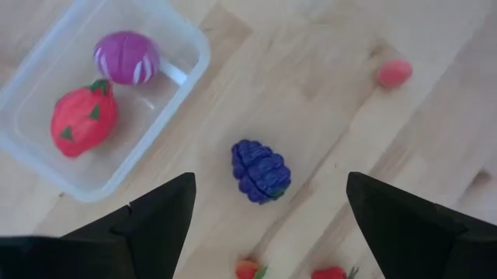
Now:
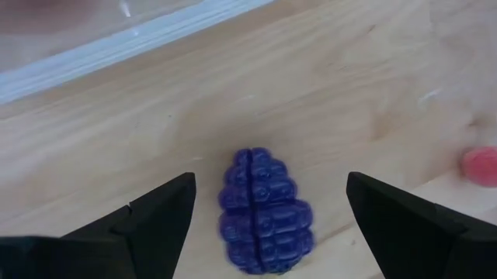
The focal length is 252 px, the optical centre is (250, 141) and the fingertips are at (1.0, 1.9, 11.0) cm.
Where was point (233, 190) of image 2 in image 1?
[236, 166]
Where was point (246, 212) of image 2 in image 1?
[244, 173]
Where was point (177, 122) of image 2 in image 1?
[197, 149]
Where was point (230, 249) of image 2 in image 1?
[249, 196]
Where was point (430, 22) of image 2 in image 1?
[303, 17]
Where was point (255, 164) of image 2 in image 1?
[241, 149]
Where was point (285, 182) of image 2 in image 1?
[258, 149]
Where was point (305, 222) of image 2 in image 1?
[279, 163]
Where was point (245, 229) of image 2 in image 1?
[248, 180]
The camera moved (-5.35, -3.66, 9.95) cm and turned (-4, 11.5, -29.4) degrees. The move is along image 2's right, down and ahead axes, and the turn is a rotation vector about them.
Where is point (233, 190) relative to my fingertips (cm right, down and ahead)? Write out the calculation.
Same point in image 1: (236, 166)
Lens distortion: small
Without the rotation = (236, 166) rotated by (4, -11.5, 29.4) degrees = (180, 126)
Parallax in y = 126 - 190 = -64 px
Pixels from centre = 126 - 141 = -15 px
Depth = (focal length * move down - pixels from centre * move ahead) / parallax = (252 * (-3.66) - (-15) * 9.95) / (-64) = (-922.32 - (-149.25)) / (-64) = -773.07 / (-64) = 12.1 cm
Right of the camera = (x - centre x) * depth / focal length = (233 - 250) * 12.1 / 252 = -0.8 cm
Down from the camera = (y - centre y) * depth / focal length = (190 - 141) * 12.1 / 252 = 2.4 cm
From the fingertips = (right, down, depth) - fingertips = (-0.8, 2.4, 12.1) - (1.0, 1.9, 11.0) = (-1.8, 0.5, 1.1) cm
Is that point where the fingertips would close? maybe
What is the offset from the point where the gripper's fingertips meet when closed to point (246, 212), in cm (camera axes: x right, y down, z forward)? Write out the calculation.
Same point in image 1: (244, 173)
Lens distortion: small
Without the rotation = (244, 173) rotated by (4, -11.5, 29.4) degrees = (184, 136)
Parallax in y = 136 - 212 = -76 px
Pixels from centre = 136 - 141 = -5 px
Depth = (focal length * move down - pixels from centre * move ahead) / parallax = (252 * (-3.66) - (-5) * 9.95) / (-76) = (-922.32 - (-49.75)) / (-76) = -872.57 / (-76) = 11.5 cm
Right of the camera = (x - centre x) * depth / focal length = (246 - 250) * 11.5 / 252 = -0.2 cm
Down from the camera = (y - centre y) * depth / focal length = (212 - 141) * 11.5 / 252 = 3.2 cm
From the fingertips = (right, down, depth) - fingertips = (-0.2, 3.2, 11.5) - (1.0, 1.9, 11.0) = (-1.2, 1.3, 0.5) cm
Is that point where the fingertips would close? maybe
